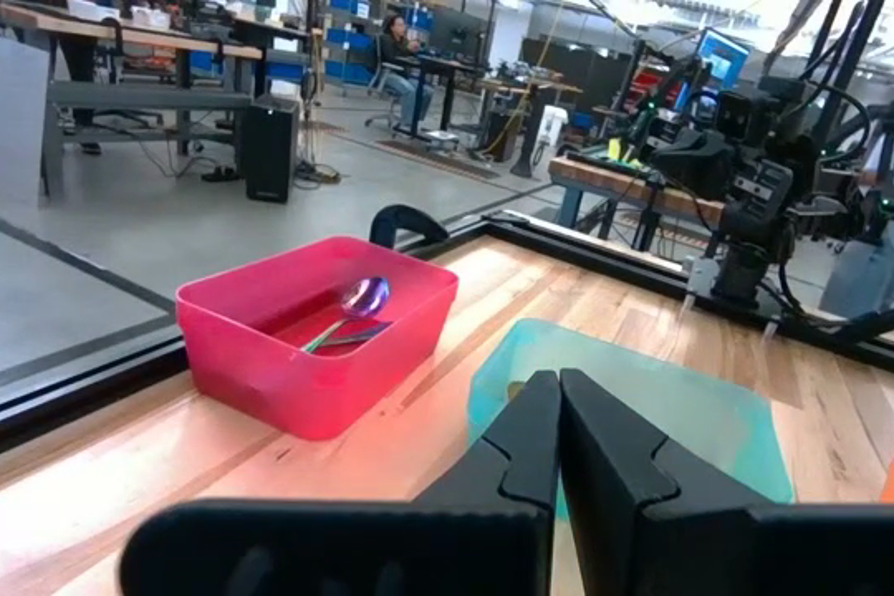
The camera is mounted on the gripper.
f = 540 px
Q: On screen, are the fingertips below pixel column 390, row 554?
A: no
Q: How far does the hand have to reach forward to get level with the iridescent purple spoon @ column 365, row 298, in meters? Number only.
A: 0.340
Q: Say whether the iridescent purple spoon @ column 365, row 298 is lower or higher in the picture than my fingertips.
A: higher
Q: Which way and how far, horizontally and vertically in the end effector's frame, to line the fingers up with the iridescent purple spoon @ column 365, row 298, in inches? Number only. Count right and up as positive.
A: (-5.5, -3.9)
